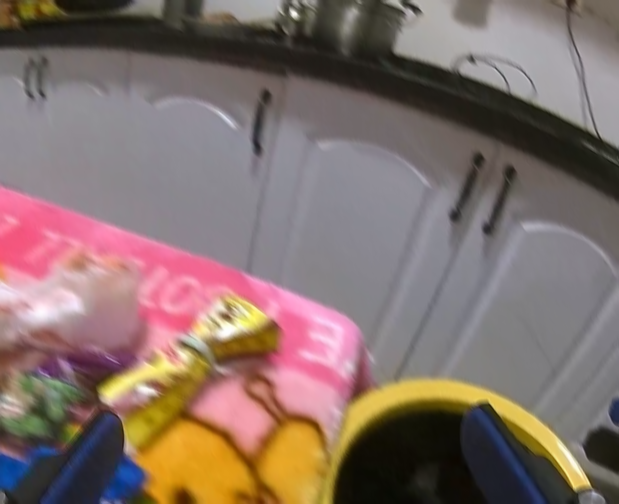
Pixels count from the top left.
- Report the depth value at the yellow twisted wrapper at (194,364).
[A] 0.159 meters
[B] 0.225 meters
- [B] 0.225 meters
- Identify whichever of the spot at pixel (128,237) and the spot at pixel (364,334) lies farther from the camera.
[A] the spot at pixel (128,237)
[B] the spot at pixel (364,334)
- [B] the spot at pixel (364,334)
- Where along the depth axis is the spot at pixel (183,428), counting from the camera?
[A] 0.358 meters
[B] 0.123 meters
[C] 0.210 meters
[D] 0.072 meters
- [C] 0.210 meters
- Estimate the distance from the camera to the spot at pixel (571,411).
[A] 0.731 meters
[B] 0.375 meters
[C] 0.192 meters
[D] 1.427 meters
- [A] 0.731 meters
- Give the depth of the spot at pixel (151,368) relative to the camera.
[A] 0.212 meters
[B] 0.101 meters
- [A] 0.212 meters
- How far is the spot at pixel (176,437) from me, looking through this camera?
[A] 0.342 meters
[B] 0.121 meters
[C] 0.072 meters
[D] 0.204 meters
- [D] 0.204 meters
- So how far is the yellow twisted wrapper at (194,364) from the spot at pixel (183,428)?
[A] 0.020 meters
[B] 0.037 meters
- [B] 0.037 meters
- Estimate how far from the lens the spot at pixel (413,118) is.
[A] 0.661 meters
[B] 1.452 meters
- [A] 0.661 meters
